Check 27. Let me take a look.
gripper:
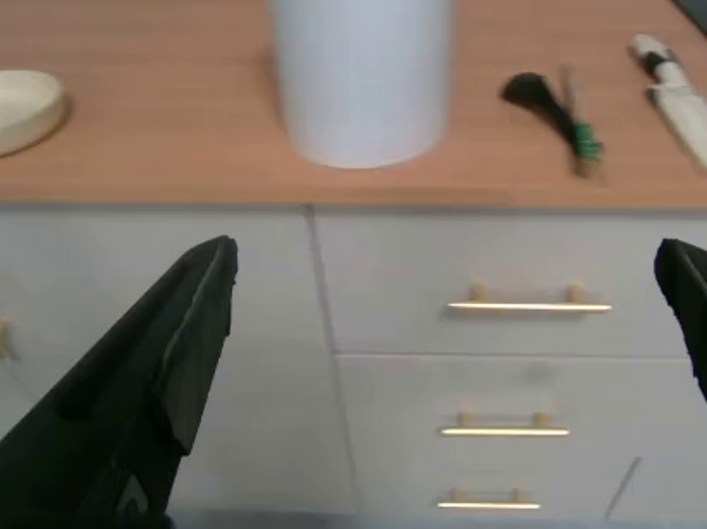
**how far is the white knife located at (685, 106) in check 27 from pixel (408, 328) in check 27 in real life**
30.7 cm.

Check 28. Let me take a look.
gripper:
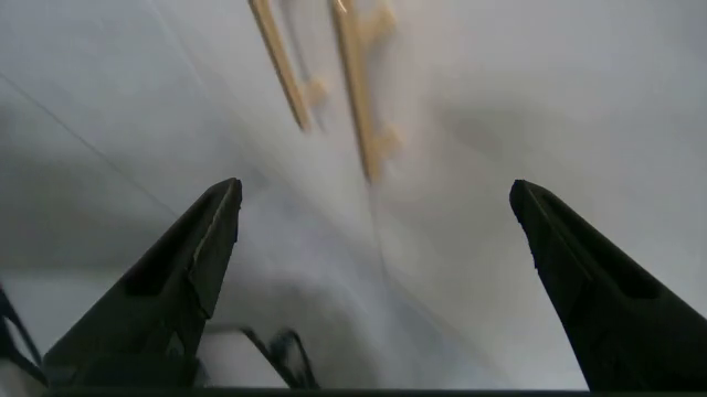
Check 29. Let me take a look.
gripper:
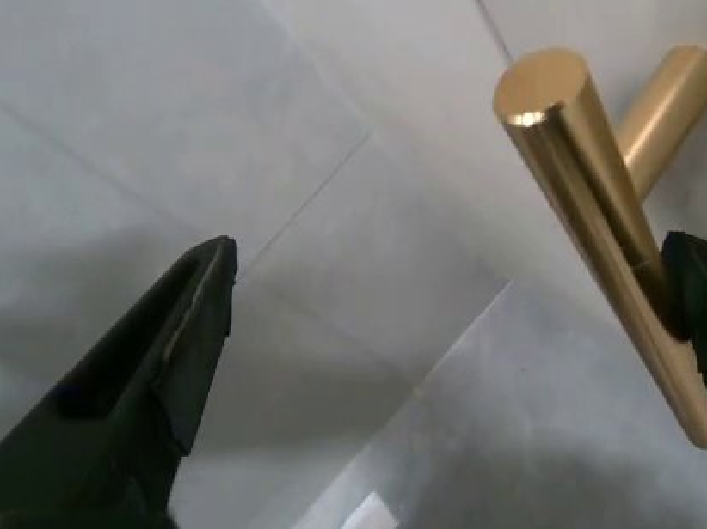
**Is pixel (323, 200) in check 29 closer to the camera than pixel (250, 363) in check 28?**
No.

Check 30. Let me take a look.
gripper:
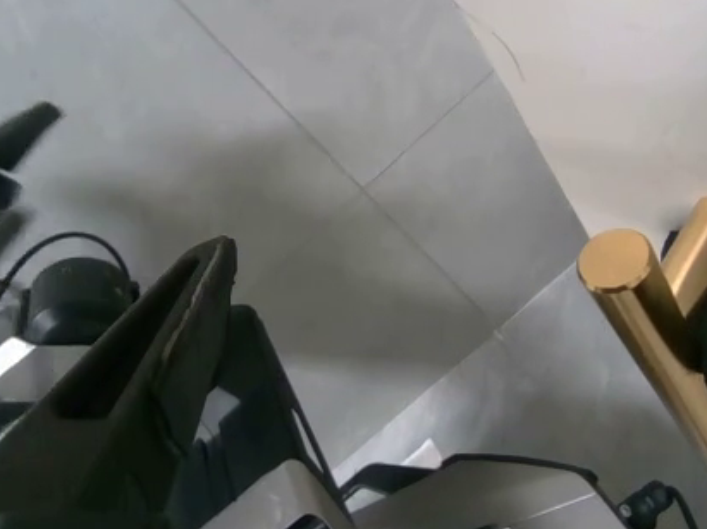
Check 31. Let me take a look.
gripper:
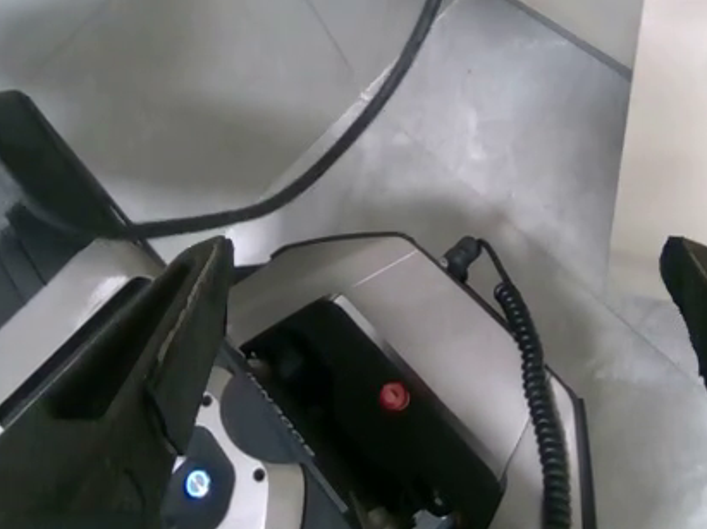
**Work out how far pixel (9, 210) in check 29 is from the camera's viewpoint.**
63.5 cm.

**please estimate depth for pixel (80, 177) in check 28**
55.8 cm.

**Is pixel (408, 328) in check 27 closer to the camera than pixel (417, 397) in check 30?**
Yes.

